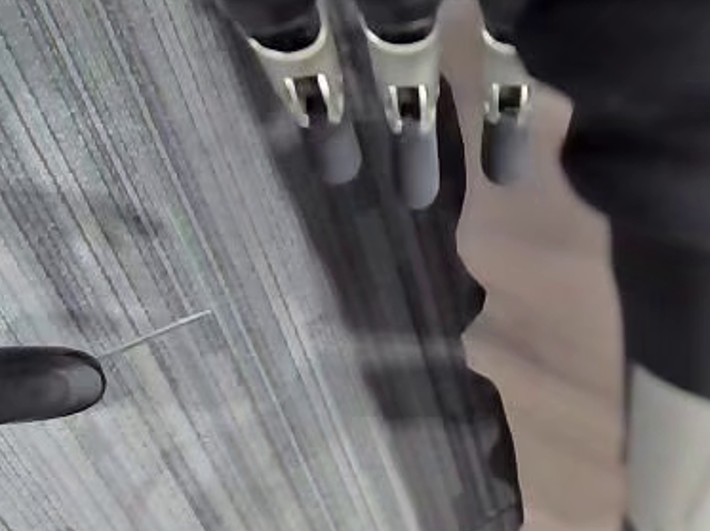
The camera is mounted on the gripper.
Depth-wise, how much farther is the surface at (364, 271) than the surface at (659, 370)?
A. 0.602 m B. 0.363 m
A
Which one is closer up, the surface at (324, 235) or the surface at (657, 353)?
A. the surface at (657, 353) B. the surface at (324, 235)
A
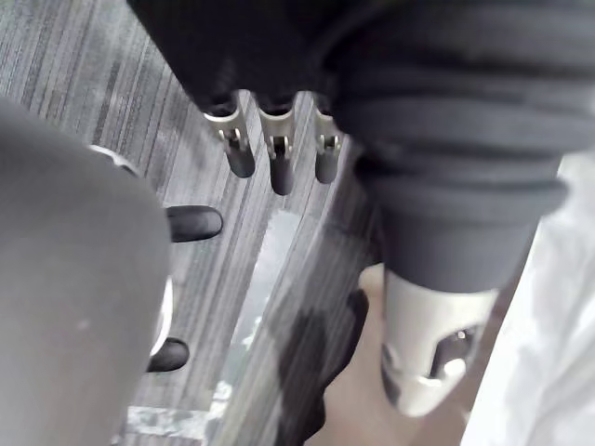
Which one is closer up, the surface at (203, 398) or the surface at (399, 386)?
A. the surface at (399, 386) B. the surface at (203, 398)
A
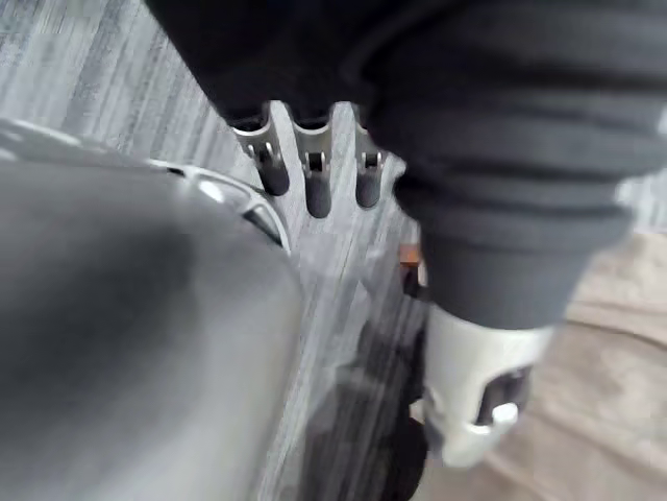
Which one is closer up, the surface at (167, 48) or the surface at (200, 214)?
A. the surface at (200, 214) B. the surface at (167, 48)
A
